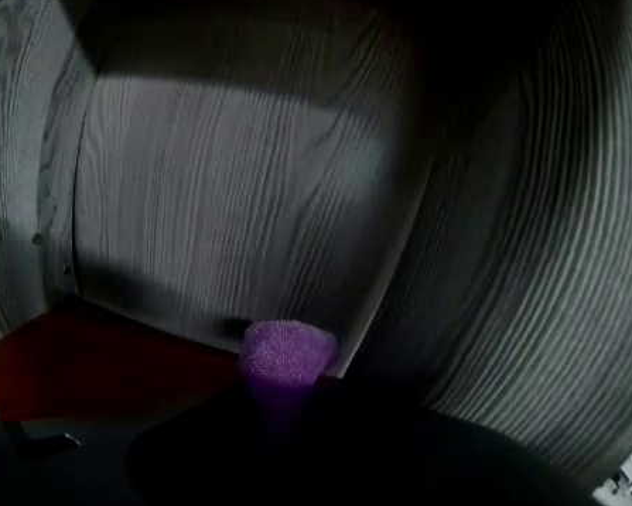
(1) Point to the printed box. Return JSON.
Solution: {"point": null}
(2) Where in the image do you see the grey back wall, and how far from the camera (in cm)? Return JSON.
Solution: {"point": [236, 195], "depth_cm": 12.2}
